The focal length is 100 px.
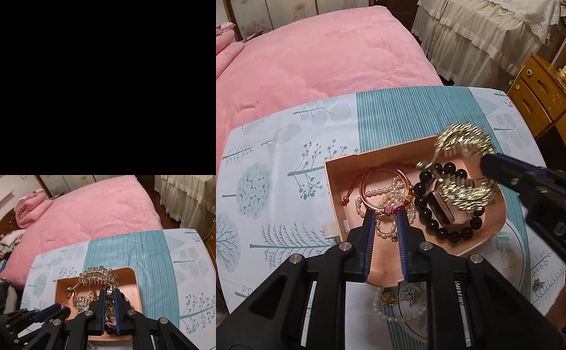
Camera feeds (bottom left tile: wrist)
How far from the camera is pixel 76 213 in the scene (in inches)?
31.07

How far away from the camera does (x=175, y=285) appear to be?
184mm

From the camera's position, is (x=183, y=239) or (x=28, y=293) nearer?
(x=183, y=239)

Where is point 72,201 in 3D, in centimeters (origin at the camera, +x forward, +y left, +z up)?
(105.5, 42.5, 74.9)

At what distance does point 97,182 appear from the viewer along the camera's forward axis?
4.383ft

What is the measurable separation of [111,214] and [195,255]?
0.54 m

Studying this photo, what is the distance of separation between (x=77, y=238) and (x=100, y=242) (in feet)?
1.03

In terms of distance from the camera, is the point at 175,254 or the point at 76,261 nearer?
the point at 175,254

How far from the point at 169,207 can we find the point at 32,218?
6.607ft

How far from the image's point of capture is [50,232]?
776 millimetres

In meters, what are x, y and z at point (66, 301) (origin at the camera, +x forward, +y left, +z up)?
(0.231, 0.104, -0.096)

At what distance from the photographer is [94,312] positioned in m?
0.08

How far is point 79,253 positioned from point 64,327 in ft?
0.89

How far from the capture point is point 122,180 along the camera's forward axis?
105.6 centimetres

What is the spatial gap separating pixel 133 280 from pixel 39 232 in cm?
109.1

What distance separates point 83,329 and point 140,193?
94.3 cm

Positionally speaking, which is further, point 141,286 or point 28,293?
point 28,293

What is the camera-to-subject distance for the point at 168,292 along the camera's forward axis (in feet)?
0.60

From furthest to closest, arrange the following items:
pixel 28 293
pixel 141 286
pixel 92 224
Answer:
pixel 92 224 → pixel 28 293 → pixel 141 286

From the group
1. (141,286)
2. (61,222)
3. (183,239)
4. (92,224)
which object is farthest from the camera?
(61,222)

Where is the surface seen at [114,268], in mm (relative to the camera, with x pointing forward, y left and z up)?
(252, -16, -14)

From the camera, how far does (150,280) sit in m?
0.21

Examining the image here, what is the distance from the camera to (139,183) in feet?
2.89
